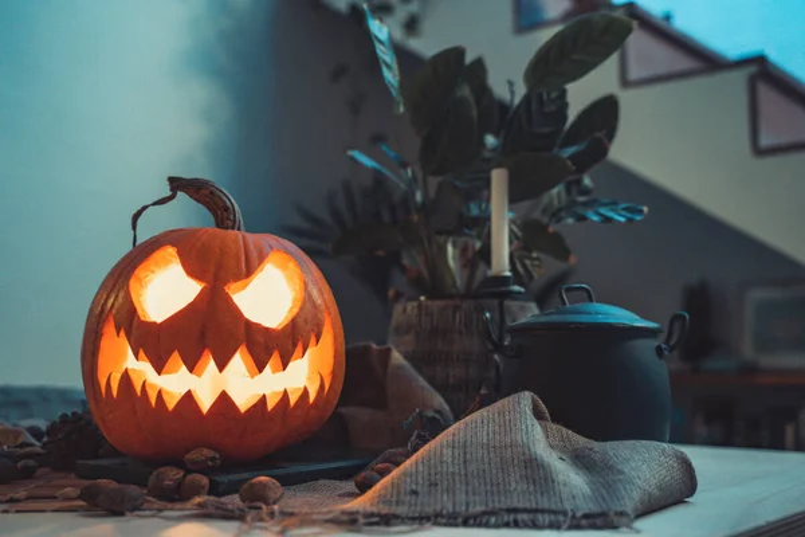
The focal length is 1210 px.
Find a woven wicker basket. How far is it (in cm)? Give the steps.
Position in the image: (451, 343)
Endpoints: (389, 344), (537, 312)
Apparent size = √((537 − 389)² + (344 − 312)²) = 151 px
Physical size ≈ 21.5 cm
Depth = focal length × physical size ÷ apparent size = 1210 × 21.5 ÷ 151 = 172.3 cm
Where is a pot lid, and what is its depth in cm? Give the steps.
Position in the image: (584, 316)
Endpoints: (509, 325), (662, 328)
Apparent size = √((662 − 509)² + (328 − 325)²) = 153 px
Physical size ≈ 17.5 cm
Depth = focal length × physical size ÷ apparent size = 1210 × 17.5 ÷ 153 = 138.4 cm
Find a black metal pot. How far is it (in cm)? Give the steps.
Position in the image: (592, 368)
Endpoints: (490, 336), (670, 392)
Apparent size = √((670 − 490)² + (392 − 336)²) = 189 px
Physical size ≈ 21.5 cm
Depth = focal length × physical size ÷ apparent size = 1210 × 21.5 ÷ 189 = 137.6 cm
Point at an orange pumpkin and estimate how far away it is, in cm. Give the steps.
Position in the image: (211, 341)
Endpoints: (85, 387), (332, 298)
Apparent size = √((332 − 85)² + (387 − 298)²) = 263 px
Physical size ≈ 29.0 cm
Depth = focal length × physical size ÷ apparent size = 1210 × 29.0 ÷ 263 = 133.4 cm
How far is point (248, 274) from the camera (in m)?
1.356
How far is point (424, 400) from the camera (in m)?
1.529
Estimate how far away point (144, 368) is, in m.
1.321
